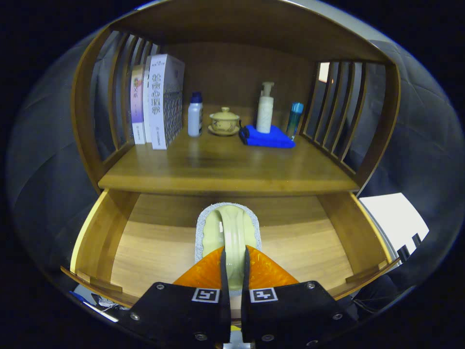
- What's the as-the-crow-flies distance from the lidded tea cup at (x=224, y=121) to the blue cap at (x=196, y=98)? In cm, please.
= 10.0
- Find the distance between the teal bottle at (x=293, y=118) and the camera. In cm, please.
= 41.0
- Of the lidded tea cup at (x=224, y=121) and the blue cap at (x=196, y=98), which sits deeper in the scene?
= lidded tea cup
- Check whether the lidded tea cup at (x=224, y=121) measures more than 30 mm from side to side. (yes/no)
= yes
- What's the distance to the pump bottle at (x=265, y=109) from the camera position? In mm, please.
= 396
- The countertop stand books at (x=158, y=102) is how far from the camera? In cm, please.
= 24.8
